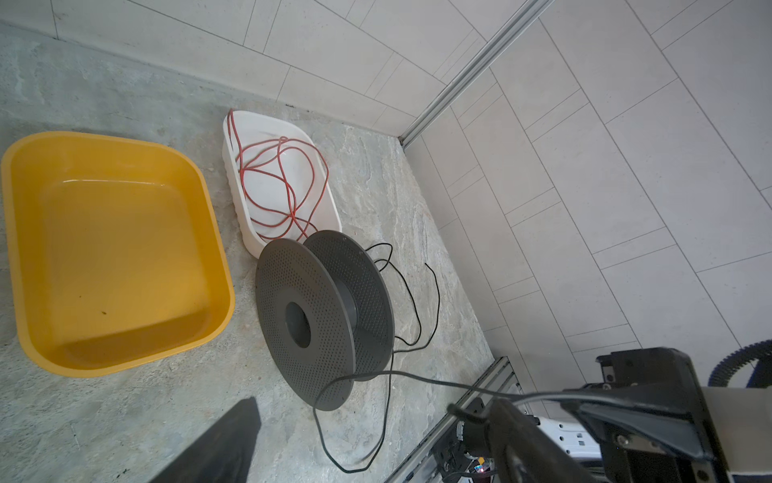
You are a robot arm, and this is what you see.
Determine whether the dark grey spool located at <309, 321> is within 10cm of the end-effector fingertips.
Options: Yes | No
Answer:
No
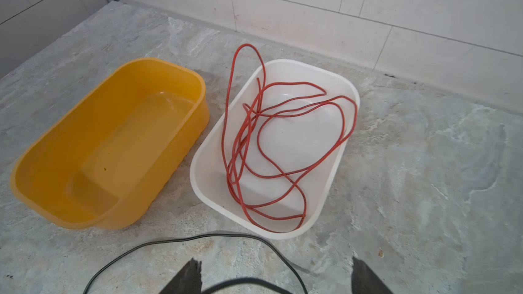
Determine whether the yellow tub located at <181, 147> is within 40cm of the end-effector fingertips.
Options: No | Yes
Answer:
Yes
